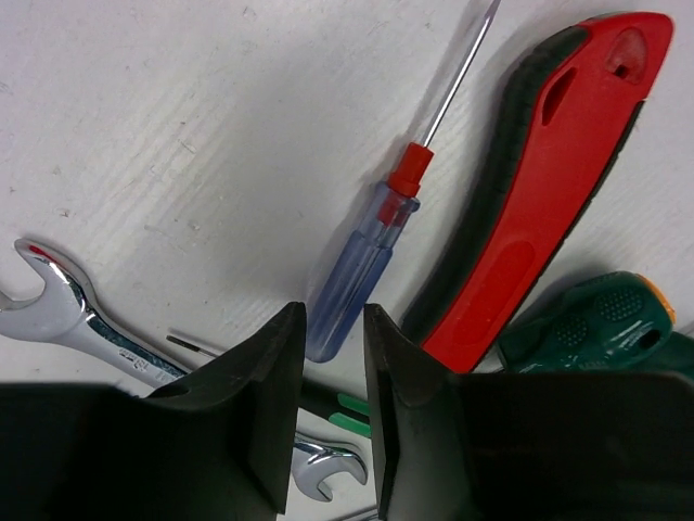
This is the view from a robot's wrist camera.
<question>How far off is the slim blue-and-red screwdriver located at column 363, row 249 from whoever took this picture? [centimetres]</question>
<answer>13cm</answer>
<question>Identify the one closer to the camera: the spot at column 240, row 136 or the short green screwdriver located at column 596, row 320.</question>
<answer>the spot at column 240, row 136</answer>
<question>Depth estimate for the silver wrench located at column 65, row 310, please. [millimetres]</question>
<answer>135mm</answer>
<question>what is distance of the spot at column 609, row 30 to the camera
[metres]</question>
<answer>0.11m</answer>
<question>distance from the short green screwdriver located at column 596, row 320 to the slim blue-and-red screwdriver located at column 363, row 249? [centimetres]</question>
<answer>8cm</answer>
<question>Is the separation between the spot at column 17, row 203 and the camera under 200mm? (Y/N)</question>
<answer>Y</answer>
